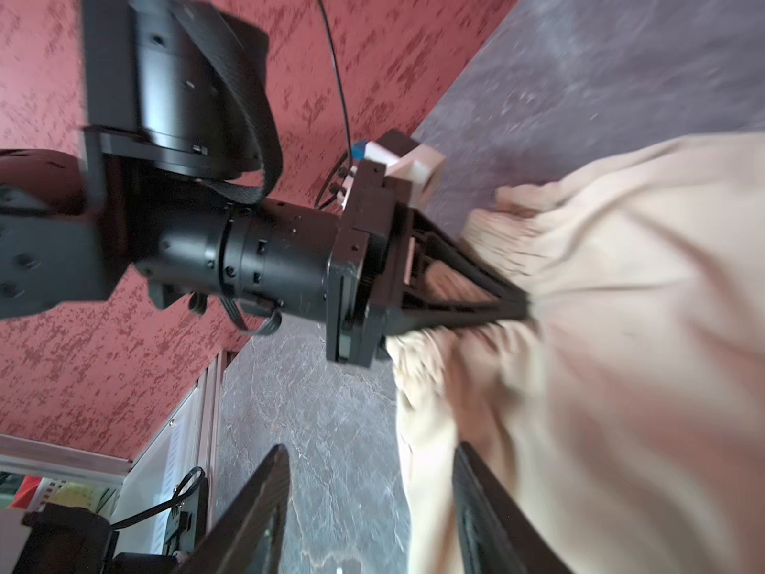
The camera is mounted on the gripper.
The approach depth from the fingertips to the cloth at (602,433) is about 3.0cm.
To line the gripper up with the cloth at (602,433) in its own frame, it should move 10.0cm to the right and 2.7cm down.
